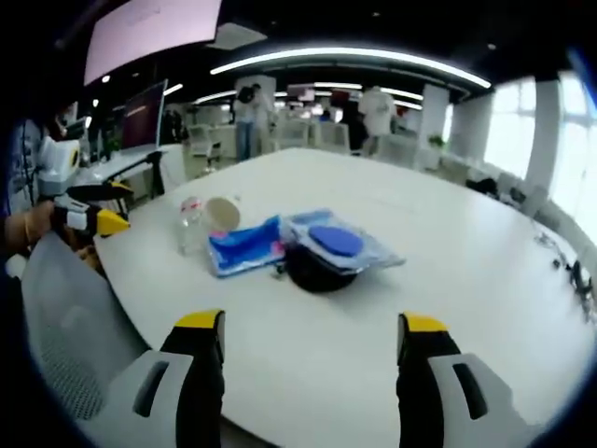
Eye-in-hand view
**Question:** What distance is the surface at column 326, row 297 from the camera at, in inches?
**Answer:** about 9.9 inches

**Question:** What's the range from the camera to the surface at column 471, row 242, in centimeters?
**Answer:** about 37.9 centimeters

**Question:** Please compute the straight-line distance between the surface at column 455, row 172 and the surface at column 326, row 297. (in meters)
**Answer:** about 3.657 meters

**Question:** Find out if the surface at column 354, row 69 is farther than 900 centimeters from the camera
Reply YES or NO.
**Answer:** NO

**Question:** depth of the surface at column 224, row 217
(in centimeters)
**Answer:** about 35.1 centimeters

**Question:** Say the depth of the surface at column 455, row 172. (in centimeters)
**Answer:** about 264.6 centimeters

